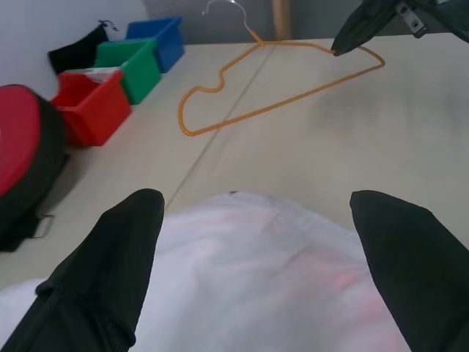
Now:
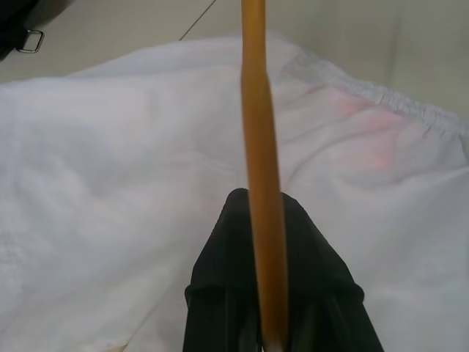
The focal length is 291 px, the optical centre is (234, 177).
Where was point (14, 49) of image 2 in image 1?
[25, 239]
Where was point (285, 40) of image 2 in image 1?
[261, 202]
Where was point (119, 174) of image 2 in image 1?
out of view
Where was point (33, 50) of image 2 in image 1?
[41, 236]
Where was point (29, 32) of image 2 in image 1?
[40, 218]
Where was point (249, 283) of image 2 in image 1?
on the gripper
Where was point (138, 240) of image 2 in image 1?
out of view
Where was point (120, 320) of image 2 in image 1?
out of view
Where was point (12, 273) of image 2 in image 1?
out of view
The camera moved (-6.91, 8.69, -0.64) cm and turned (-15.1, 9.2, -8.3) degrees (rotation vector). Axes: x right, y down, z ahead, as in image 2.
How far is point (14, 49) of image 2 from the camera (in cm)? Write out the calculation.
Same point in image 1: (25, 239)
Lens distortion: small
Corrected for the turn = (25, 239) rotated by (15.1, -9.2, 8.3) degrees = (-56, 126)
Shift in y = 126 - 49 = 77 px
Pixels from centre = 126 - 177 = -51 px
Depth = (focal length · move down - pixels from centre · move ahead) / shift = (291 · 8.69 - (-51) · (-0.64)) / 77 = (2528.79 - 32.64) / 77 = 2496.15 / 77 = 32.4 cm
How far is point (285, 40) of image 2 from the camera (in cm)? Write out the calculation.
Same point in image 1: (261, 202)
Lens distortion: small
Corrected for the turn = (261, 202) rotated by (15.1, -9.2, 8.3) degrees = (216, 125)
Shift in y = 125 - 40 = 85 px
Pixels from centre = 125 - 177 = -52 px
Depth = (focal length · move down - pixels from centre · move ahead) / shift = (291 · 8.69 - (-52) · (-0.64)) / 85 = (2528.79 - 33.28) / 85 = 2495.51 / 85 = 29.4 cm
